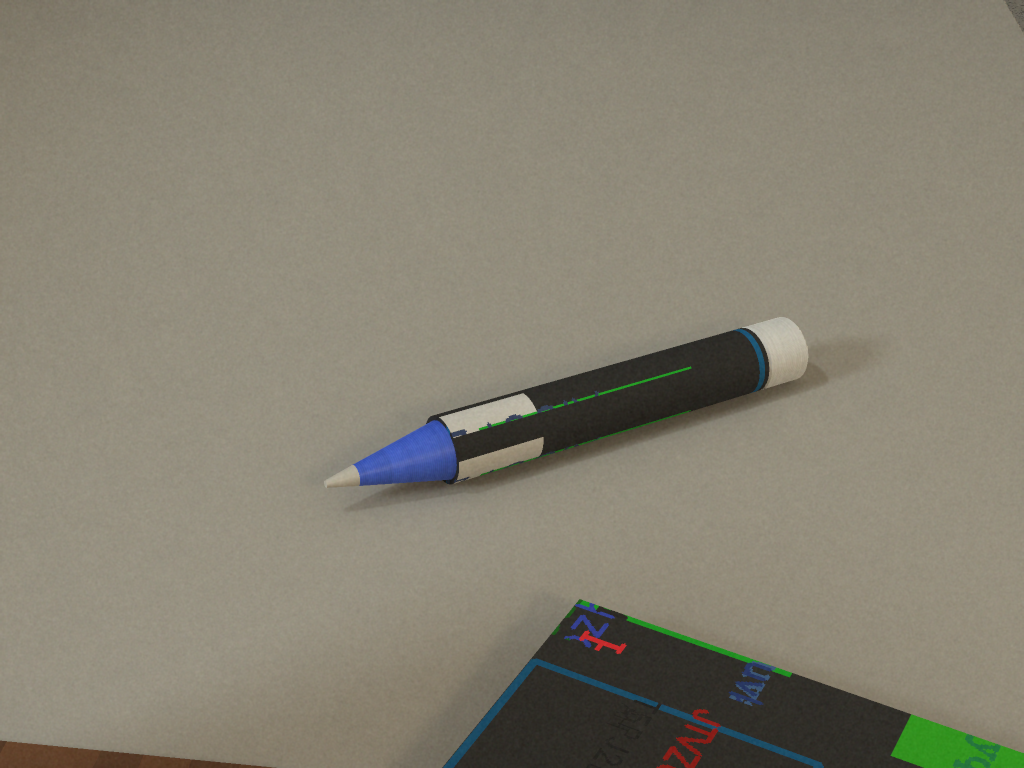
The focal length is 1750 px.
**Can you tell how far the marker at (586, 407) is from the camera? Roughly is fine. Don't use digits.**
four hundred fifty-two millimetres

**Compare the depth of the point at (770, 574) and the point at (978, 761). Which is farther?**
the point at (770, 574)

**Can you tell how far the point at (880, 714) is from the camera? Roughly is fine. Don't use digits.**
three hundred fifty-seven millimetres

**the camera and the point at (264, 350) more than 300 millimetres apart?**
yes

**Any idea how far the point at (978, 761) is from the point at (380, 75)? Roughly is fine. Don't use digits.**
four hundred seventeen millimetres

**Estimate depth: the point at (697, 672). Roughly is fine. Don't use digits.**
three hundred sixty-seven millimetres

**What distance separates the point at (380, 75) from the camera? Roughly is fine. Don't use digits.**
six hundred eighty-six millimetres

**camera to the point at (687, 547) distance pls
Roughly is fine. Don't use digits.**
four hundred twenty-six millimetres

